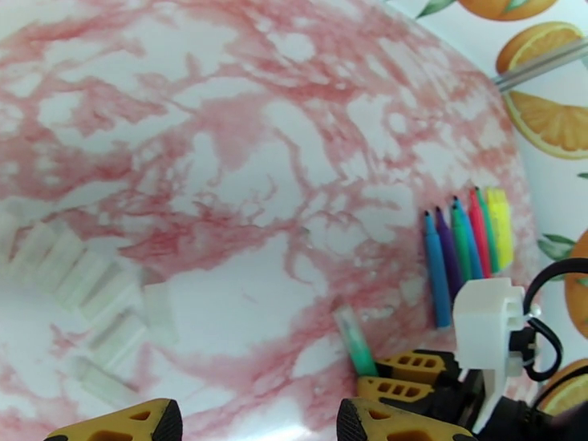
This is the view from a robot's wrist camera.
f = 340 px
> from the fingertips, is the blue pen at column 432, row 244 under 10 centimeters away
No.
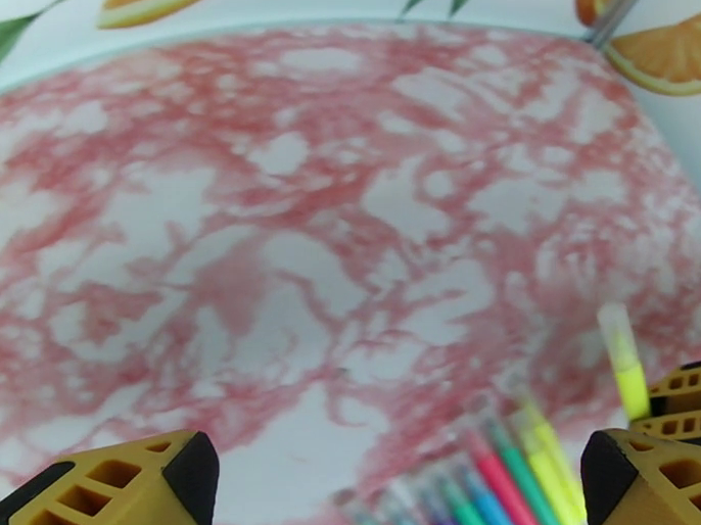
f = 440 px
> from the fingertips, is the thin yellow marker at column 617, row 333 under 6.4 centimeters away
No.
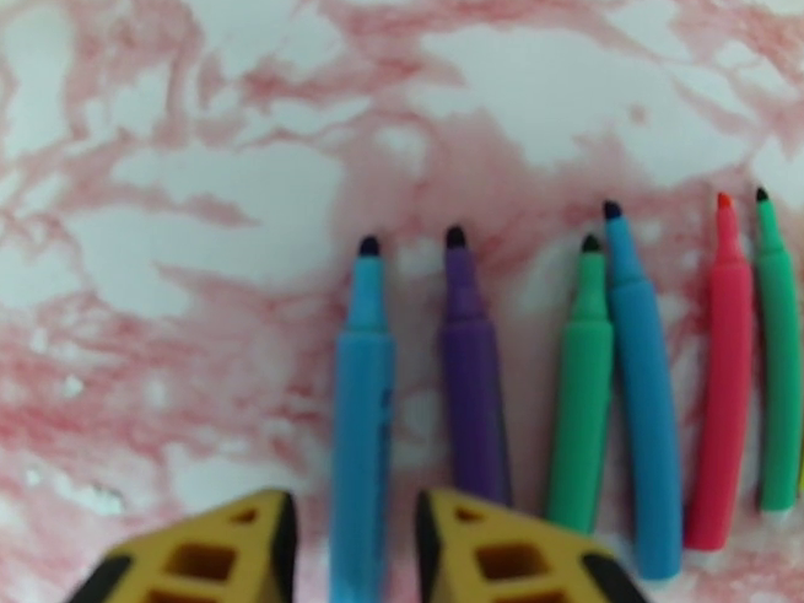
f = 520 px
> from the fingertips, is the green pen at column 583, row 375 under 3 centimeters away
No.
